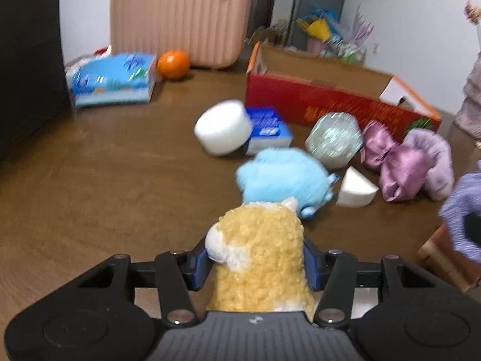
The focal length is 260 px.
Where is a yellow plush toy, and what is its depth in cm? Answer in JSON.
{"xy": [255, 243], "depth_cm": 12.0}
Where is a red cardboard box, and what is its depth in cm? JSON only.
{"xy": [305, 87], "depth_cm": 33.4}
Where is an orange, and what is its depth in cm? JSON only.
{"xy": [172, 65], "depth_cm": 43.1}
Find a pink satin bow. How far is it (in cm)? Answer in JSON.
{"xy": [403, 166], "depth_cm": 26.3}
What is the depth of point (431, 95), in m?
1.030
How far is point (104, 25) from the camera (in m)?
2.145
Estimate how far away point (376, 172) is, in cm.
31.6
